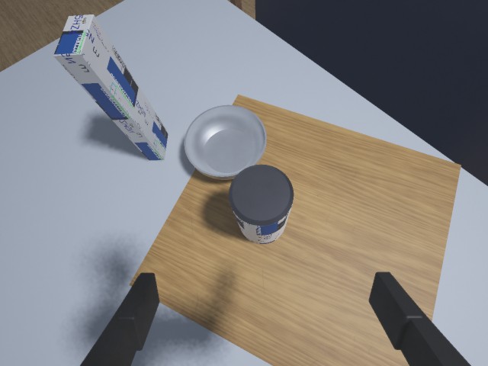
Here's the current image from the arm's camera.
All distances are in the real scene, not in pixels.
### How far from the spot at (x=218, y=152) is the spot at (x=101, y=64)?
about 194 millimeters

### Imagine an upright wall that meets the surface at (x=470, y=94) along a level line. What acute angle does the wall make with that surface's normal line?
about 90 deg

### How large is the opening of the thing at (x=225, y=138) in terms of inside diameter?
about 117 millimeters

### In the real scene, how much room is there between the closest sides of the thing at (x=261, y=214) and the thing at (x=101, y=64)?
about 156 millimeters

